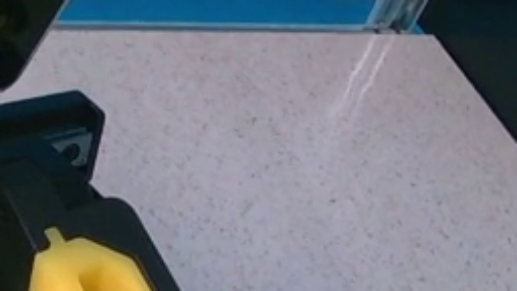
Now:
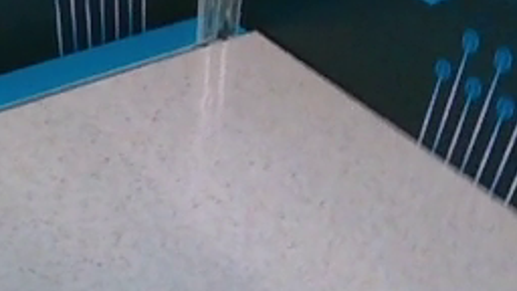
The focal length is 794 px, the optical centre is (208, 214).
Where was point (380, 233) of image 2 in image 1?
out of view
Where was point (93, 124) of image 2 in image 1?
[248, 76]
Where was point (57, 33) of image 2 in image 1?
out of view
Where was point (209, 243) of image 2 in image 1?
[337, 246]
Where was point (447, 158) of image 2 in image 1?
out of view
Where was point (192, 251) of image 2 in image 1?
[318, 249]
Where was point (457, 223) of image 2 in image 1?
out of view
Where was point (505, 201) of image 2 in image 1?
out of view
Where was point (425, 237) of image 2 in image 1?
out of view
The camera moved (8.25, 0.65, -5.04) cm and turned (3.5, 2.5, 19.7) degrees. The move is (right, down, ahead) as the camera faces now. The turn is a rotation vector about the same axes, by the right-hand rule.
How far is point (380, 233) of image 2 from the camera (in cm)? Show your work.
Same point in image 1: out of view, so can't triangulate
Depth ≈ 69.6 cm
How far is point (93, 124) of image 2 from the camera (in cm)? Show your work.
Same point in image 1: (248, 76)
Lens distortion: small
Without the rotation = (248, 76) rotated by (-3.5, -2.5, -19.7) degrees = (174, 125)
Disparity in x = 174 - 93 = 81 px
Pixels from centre = 174 - 208 = -34 px
Depth = (focal length × move right - pixels from centre × move ahead) / disparity = (794 × 8.25 - (-34) × (-5.04)) / 81 = (6550.5 - 171.36) / 81 = 6379.14 / 81 = 78.8 cm
